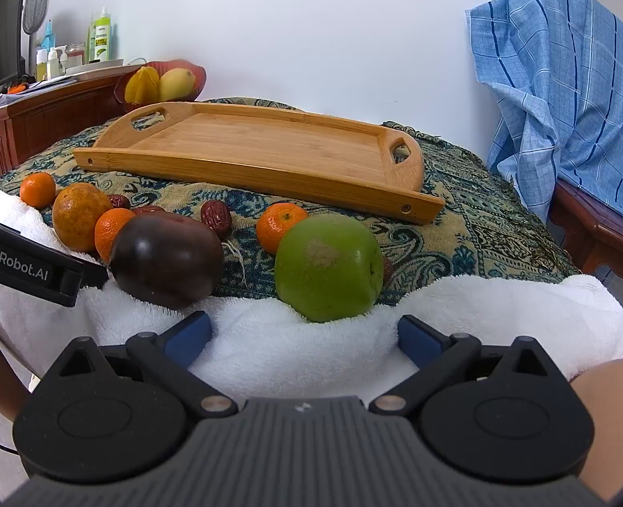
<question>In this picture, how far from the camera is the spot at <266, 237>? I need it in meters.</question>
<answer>0.188 meters</answer>
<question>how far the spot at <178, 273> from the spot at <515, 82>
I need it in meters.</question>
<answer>0.783 meters</answer>
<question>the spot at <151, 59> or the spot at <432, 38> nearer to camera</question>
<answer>The spot at <432, 38></answer>
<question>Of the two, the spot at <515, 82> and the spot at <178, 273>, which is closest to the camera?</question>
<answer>The spot at <178, 273></answer>
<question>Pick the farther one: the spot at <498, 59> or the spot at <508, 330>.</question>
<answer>The spot at <498, 59></answer>
